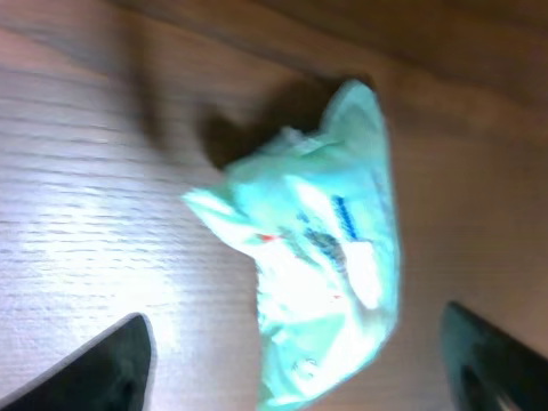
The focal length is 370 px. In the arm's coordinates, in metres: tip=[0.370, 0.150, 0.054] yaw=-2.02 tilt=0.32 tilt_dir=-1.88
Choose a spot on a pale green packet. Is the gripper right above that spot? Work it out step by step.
Pale green packet: at (298, 209)
Spot straight below the gripper: (238, 234)
Error right in the picture ~ 0.013 m
Error up in the picture ~ 0.023 m
Picture right, in the arm's axes = (cos(yaw), sin(yaw)) = (cos(-2.02), sin(-2.02)) = (-0.434, -0.901)
Picture up, in the arm's axes = (-sin(yaw), cos(yaw)) = (0.901, -0.434)
Move = error right * picture right + error up * picture up = 0.013 * (-0.434, -0.901) + 0.023 * (0.901, -0.434) = (0.015, -0.022) m
Target = tip + move = (0.370, 0.150) + (0.015, -0.022) = (0.385, 0.128) m
Length of the move = sqrt(0.015**2 + (-0.022)**2) = 0.027 m
Lined up (within 0.02 m)? 0.027 >= 0.02, so no
